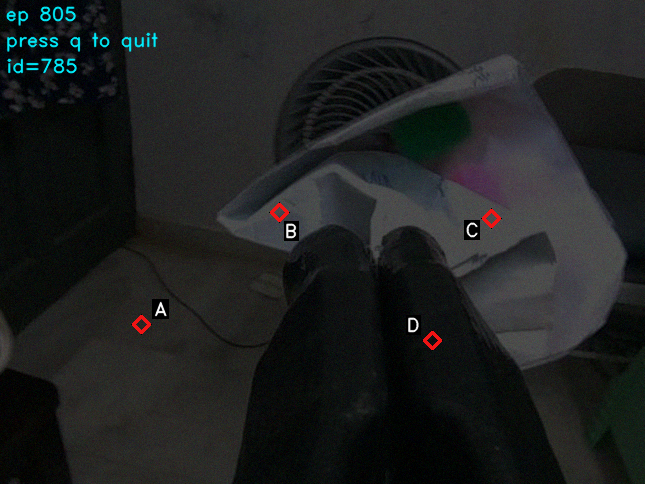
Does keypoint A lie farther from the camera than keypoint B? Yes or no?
Yes

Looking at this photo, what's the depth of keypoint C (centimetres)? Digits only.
12.5

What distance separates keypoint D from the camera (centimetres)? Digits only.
6.3

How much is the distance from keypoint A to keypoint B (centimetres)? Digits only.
116.9

